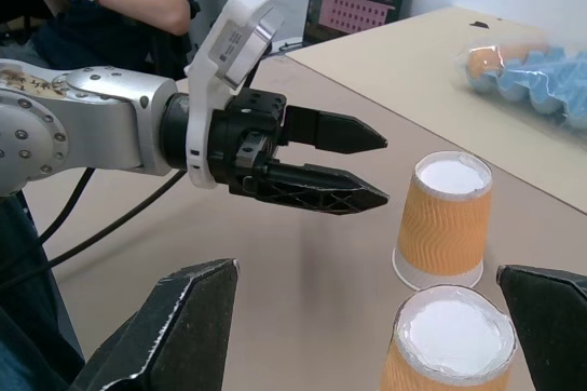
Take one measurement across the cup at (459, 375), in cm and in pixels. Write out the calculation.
Physical span ≈ 5.3 cm
Endpoints: (386, 356), (504, 388)
Span in pixels = √((504 − 386)² + (388 − 356)²) = 122 px
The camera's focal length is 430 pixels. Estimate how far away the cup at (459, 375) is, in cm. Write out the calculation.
Distance from the camera = focal length × physical span / span in pixels = 430 × 5.3 / 122 = 18.7 cm
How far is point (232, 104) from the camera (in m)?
0.26
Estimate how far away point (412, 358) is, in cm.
18.1
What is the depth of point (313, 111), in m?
0.29
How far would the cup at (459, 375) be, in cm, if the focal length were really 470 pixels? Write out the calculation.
Distance from the camera = focal length × physical span / span in pixels = 470 × 5.3 / 122 = 20.4 cm
